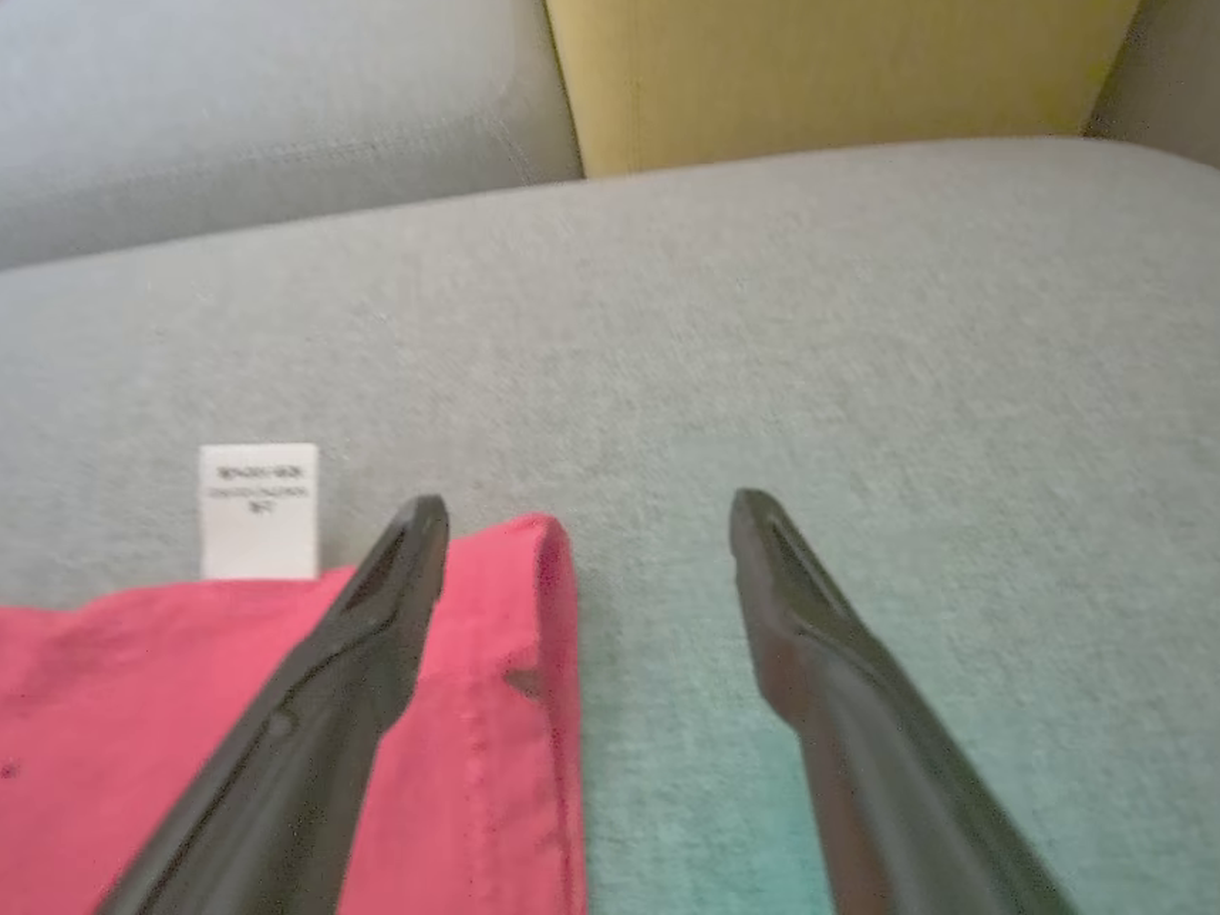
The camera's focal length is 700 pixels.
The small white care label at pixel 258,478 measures 2.6 centimeters across.
